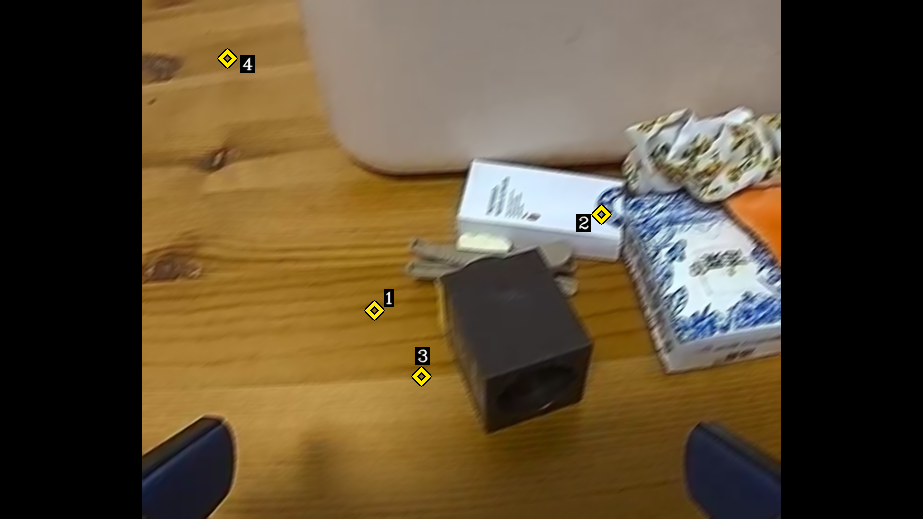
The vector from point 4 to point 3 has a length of 23.3 cm.
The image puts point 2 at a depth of 24.1 cm.
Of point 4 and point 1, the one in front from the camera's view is point 1.
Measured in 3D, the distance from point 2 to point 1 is 8.7 cm.
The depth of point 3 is 21.7 cm.
